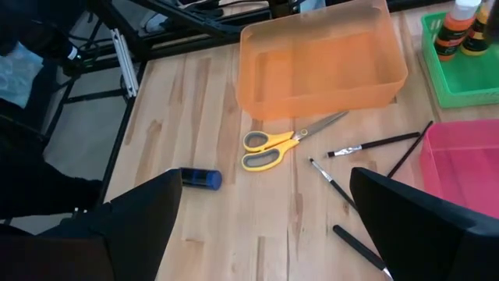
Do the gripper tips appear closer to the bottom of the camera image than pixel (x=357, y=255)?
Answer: No.
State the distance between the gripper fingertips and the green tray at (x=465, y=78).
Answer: Around 43.6 cm to the green tray at (x=465, y=78).
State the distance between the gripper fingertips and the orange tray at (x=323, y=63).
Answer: Around 42.5 cm to the orange tray at (x=323, y=63).
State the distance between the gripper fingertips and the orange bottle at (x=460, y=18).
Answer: Around 40.4 cm to the orange bottle at (x=460, y=18).
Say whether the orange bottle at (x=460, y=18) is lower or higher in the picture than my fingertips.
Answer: The orange bottle at (x=460, y=18) is higher in the picture.
